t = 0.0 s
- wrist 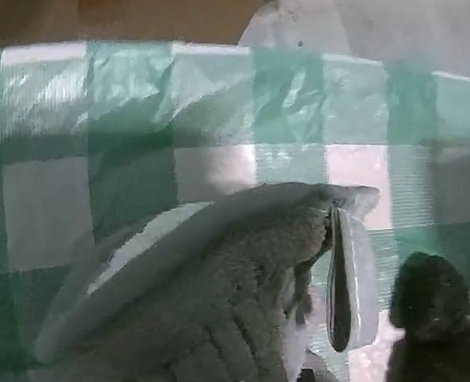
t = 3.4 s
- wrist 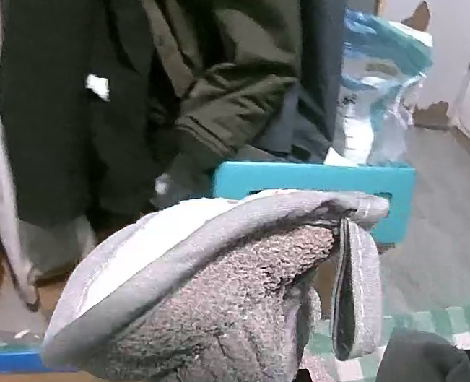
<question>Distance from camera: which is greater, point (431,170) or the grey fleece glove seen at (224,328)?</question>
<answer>The more distant is point (431,170).</answer>
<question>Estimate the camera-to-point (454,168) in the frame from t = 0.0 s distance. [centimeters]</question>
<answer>Roughly 19cm from the viewpoint.</answer>
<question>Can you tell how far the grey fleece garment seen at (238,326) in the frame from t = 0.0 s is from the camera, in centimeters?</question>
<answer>About 9cm.</answer>
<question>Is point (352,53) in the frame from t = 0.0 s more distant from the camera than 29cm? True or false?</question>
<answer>True.</answer>
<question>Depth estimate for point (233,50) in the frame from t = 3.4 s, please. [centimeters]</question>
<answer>57cm, roughly.</answer>
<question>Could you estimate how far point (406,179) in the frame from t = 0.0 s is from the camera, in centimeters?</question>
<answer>It's 18cm away.</answer>
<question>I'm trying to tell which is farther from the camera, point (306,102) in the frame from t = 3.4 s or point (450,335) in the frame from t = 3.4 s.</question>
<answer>Point (306,102) in the frame from t = 3.4 s lies farther out.</answer>
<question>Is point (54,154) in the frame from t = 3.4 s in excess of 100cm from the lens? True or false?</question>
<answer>False.</answer>
